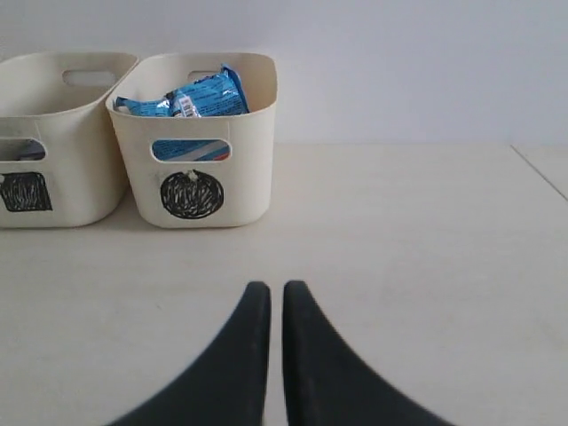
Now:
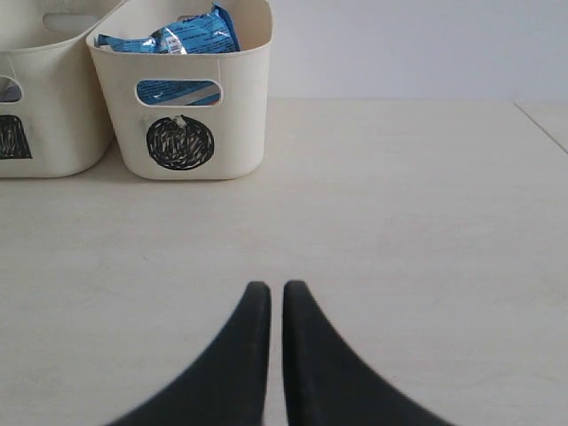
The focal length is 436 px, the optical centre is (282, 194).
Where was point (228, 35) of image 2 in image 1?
[236, 93]
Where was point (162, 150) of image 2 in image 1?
[175, 201]
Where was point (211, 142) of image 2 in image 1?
[221, 193]
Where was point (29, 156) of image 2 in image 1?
[50, 208]
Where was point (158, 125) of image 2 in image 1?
[171, 179]
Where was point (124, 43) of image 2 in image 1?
[141, 105]
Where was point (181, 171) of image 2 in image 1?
[192, 220]
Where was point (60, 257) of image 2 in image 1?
[79, 308]
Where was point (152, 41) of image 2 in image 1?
[166, 102]
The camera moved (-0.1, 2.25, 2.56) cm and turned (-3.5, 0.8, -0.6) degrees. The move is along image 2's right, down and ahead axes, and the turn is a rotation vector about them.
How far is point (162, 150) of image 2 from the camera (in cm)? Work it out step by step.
Match in image 1: (175, 201)
Lens distortion: small
With the camera's turn undone = (175, 201) rotated by (3.5, -0.8, 0.6) degrees = (168, 173)
Parallax in y = 173 - 150 = 23 px
Pixels from centre = 173 - 194 = -21 px
Depth = (focal length * move down - pixels from centre * move ahead) / parallax = (436 * 2.25 - (-21) * 2.56) / 23 = (981 - (-53.76)) / 23 = 1034.76 / 23 = 45.0 cm
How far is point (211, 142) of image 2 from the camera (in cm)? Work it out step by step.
Match in image 1: (221, 193)
Lens distortion: small
With the camera's turn undone = (221, 193) rotated by (3.5, -0.8, 0.6) degrees = (215, 166)
Parallax in y = 166 - 142 = 24 px
Pixels from centre = 166 - 194 = -28 px
Depth = (focal length * move down - pixels from centre * move ahead) / parallax = (436 * 2.25 - (-28) * 2.56) / 24 = (981 - (-71.68)) / 24 = 1052.68 / 24 = 43.9 cm
